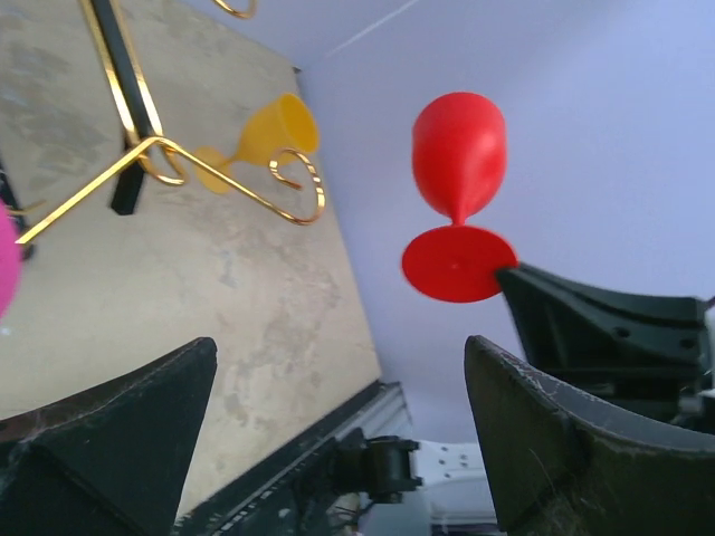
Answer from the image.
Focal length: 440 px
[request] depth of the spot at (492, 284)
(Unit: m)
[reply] 0.291 meters
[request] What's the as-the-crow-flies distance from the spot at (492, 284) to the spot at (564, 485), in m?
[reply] 0.222 meters
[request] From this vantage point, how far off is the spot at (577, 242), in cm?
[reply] 74.6 centimeters
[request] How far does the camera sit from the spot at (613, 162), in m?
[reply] 0.708 meters
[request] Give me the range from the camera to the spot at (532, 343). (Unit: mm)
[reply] 297 millimeters
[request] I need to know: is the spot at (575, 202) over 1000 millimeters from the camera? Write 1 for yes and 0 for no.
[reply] 0
